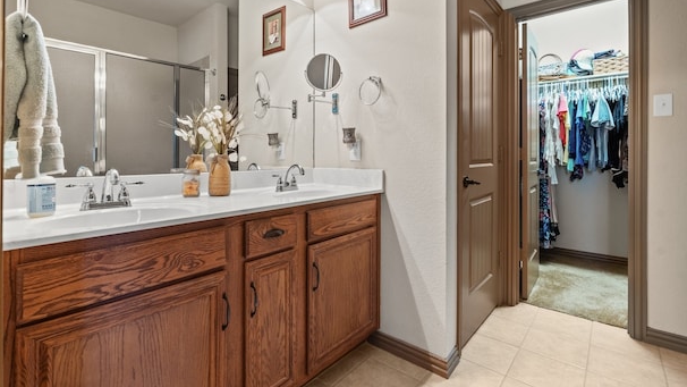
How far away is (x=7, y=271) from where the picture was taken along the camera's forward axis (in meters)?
0.76

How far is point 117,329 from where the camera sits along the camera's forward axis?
93cm

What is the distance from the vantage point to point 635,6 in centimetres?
189

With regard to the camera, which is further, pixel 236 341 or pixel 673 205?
pixel 673 205

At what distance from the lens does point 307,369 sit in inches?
59.3

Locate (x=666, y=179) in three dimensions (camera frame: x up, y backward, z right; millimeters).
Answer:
(71, -1849, 1664)

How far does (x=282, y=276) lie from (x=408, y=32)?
51.5 inches

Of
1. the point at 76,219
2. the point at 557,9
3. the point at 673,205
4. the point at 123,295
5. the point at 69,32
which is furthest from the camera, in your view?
the point at 557,9

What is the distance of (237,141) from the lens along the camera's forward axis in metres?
1.89

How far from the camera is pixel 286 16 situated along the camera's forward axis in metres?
2.20

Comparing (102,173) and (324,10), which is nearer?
(102,173)

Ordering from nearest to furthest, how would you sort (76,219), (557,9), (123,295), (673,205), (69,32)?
(123,295), (76,219), (69,32), (673,205), (557,9)

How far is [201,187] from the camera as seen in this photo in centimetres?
175

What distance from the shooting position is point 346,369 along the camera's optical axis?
1.76 m

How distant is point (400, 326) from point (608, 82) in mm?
3044

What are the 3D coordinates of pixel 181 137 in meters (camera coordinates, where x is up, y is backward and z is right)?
(0.26, -1.67, -0.76)

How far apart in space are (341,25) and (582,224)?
307 centimetres

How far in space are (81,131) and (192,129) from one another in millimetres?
440

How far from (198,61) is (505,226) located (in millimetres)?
2126

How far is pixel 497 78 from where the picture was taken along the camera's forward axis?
7.61 feet

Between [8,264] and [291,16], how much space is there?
1.95 m

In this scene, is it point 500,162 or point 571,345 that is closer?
point 571,345

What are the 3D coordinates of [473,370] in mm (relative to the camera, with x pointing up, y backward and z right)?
(-863, -1752, 634)
